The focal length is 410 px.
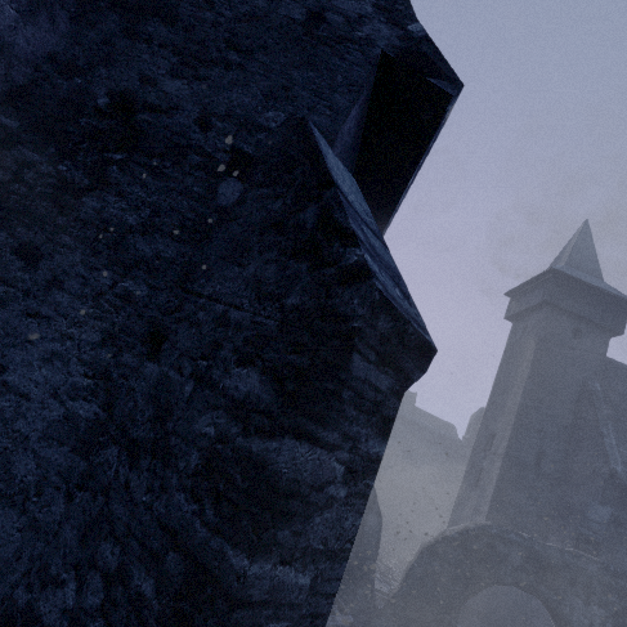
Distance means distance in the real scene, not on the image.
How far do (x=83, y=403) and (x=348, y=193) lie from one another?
2.05m

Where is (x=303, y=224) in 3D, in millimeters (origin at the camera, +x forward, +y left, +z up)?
(2219, 57, 494)

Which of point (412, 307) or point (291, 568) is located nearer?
point (291, 568)

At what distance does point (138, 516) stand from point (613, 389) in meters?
22.4

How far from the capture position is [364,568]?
12.4 metres

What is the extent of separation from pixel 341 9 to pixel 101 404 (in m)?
3.55

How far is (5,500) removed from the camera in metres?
2.39

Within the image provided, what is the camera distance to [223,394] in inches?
79.5

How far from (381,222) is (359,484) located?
13.4 feet

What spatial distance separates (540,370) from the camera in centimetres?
1877

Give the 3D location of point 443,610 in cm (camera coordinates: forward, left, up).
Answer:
(1111, -328, -746)

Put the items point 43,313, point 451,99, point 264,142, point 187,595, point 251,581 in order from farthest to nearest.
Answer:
point 451,99 → point 264,142 → point 43,313 → point 187,595 → point 251,581

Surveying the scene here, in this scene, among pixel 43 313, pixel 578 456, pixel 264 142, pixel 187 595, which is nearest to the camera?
pixel 187 595

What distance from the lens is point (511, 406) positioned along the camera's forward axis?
745 inches

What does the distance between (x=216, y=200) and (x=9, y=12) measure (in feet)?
6.49

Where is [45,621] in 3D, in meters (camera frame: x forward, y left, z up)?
(2.01, 1.24, -1.41)

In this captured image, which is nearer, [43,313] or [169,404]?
[169,404]

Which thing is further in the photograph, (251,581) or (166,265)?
(166,265)

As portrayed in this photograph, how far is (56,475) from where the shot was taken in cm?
242

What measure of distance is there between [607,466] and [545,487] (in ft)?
9.23

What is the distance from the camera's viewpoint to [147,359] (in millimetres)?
2556

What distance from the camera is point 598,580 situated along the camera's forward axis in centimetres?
1113

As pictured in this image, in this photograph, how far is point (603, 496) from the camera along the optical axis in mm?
15277
